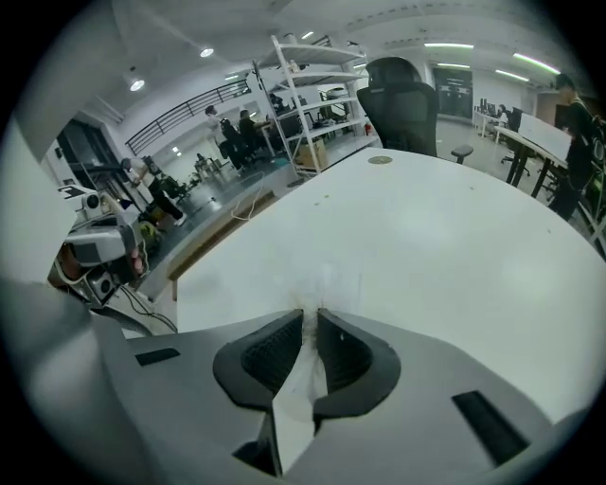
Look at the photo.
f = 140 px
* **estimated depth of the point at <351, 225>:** 7.3 inches
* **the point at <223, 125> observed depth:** 87.3 inches
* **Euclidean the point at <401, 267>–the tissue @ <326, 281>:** 3.1 inches
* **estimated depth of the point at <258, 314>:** 5.6 inches
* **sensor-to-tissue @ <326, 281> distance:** 5.7 inches
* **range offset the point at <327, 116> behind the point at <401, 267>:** 84.8 inches
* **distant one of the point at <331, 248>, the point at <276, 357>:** the point at <331, 248>
